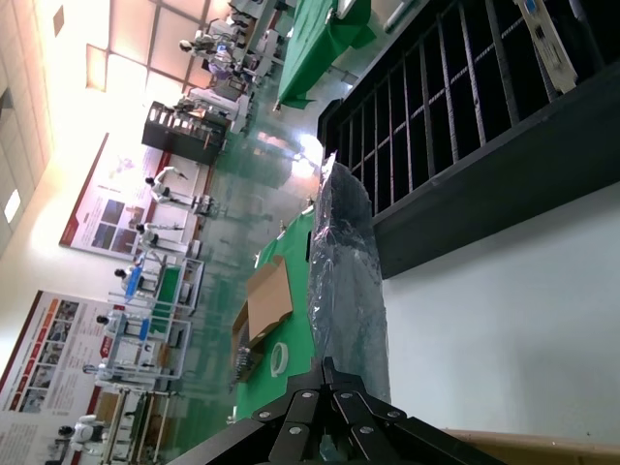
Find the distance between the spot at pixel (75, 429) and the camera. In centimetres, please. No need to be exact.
roughly 556 cm
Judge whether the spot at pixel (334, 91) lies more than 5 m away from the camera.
no
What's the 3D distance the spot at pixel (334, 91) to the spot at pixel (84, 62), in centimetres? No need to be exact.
roughly 712 cm
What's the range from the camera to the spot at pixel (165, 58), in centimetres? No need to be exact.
roughly 753 cm
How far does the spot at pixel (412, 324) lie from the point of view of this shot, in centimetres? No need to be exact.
roughly 62 cm
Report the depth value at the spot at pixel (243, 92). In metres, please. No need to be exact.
roughly 6.82 m
